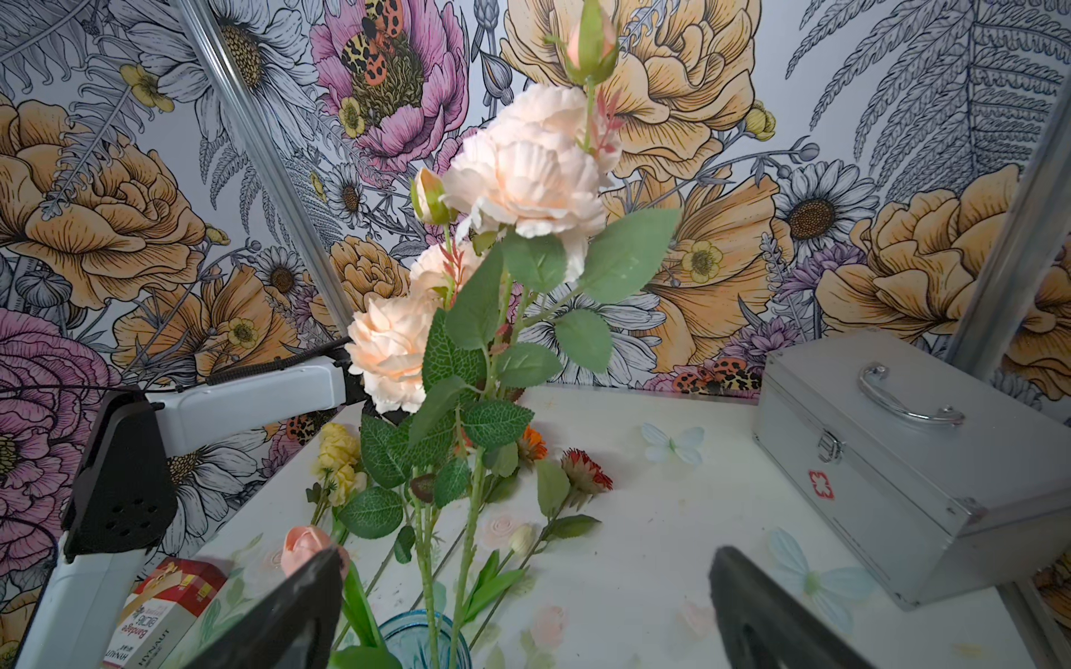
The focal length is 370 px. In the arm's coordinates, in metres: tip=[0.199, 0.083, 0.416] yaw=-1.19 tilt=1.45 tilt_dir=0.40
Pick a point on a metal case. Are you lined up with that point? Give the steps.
Metal case: pixel (939, 486)
Going straight down, the gripper lands: below the picture
Offset right in the picture ≈ 0.326 m
Offset up in the picture ≈ 0.169 m
Picture right, in the arm's axes = (cos(yaw), sin(yaw)) = (cos(-1.19), sin(-1.19)) = (0.372, -0.928)
Picture up, in the arm's axes = (-sin(yaw), cos(yaw)) = (0.928, 0.372)
Move = offset right × picture right + offset up × picture up = 0.326 × (0.372, -0.928) + 0.169 × (0.928, 0.372) = (0.278, -0.240) m
New position = tip + move = (0.199, 0.083) + (0.278, -0.240) = (0.477, -0.157) m
Distance to move = √(0.278² + (-0.240)²) = 0.367 m
Lined up (within 0.02 m)? 0.367 ≥ 0.02, so no
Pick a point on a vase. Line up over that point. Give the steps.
Vase: pixel (403, 630)
Going straight down, the gripper lands: below the picture
Offset right in the picture ≈ -0.137 m
Offset up in the picture ≈ 0.075 m
Picture right, in the arm's axes = (cos(yaw), sin(yaw)) = (cos(-1.19), sin(-1.19)) = (0.372, -0.928)
Picture up, in the arm's axes = (-sin(yaw), cos(yaw)) = (0.928, 0.372)
Move = offset right × picture right + offset up × picture up = -0.137 × (0.372, -0.928) + 0.075 × (0.928, 0.372) = (0.019, 0.155) m
New position = tip + move = (0.199, 0.083) + (0.019, 0.155) = (0.218, 0.238) m
Distance to move = √(0.019² + 0.155²) = 0.156 m
Lined up before moving (within 0.02 m)? 0.156 ≥ 0.02, so no
